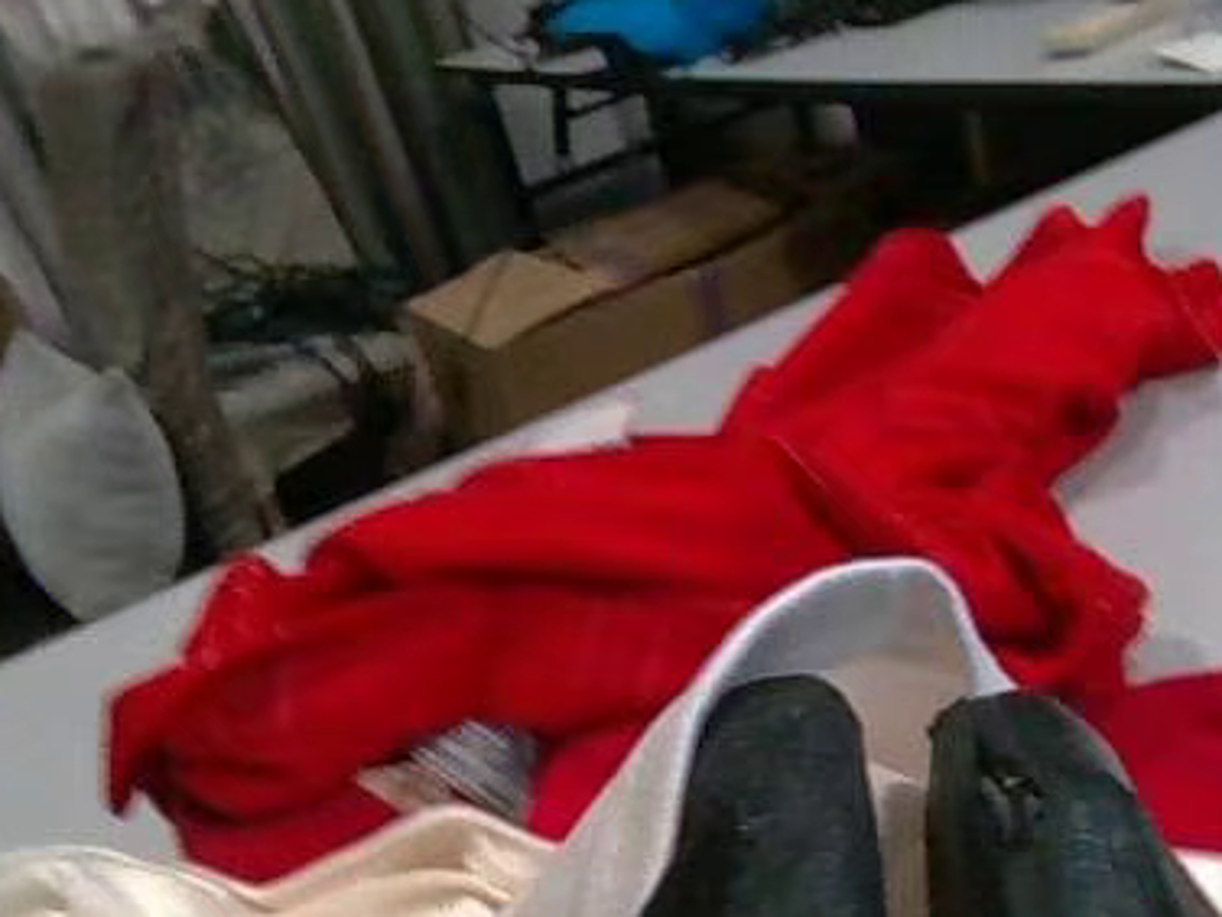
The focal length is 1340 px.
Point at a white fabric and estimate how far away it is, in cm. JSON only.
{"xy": [82, 463], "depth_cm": 118.2}
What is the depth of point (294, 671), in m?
0.277
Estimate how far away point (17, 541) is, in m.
1.199
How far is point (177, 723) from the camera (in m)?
0.273
